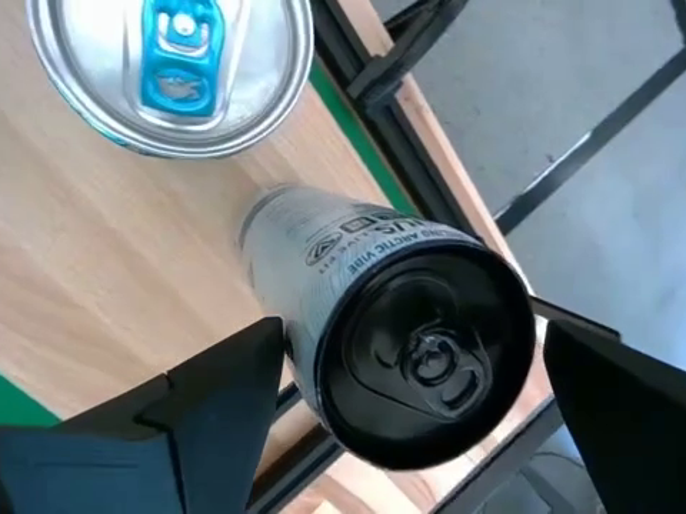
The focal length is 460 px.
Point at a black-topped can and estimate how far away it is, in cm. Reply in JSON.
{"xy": [400, 300], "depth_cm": 9.8}
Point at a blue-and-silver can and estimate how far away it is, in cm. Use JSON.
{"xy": [177, 72], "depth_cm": 15.7}
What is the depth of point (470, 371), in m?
0.10
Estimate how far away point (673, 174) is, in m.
1.51
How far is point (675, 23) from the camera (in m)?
1.39
